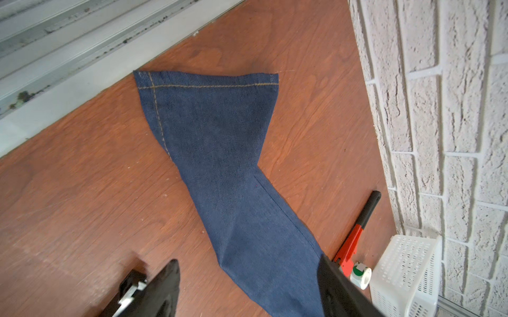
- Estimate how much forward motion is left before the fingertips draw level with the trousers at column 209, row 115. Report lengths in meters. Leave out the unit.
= 0.142
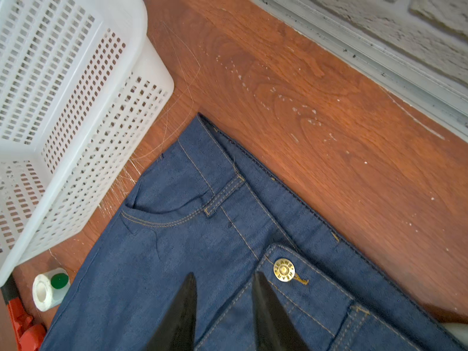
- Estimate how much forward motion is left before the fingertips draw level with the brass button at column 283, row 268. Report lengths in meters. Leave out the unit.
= 0.074
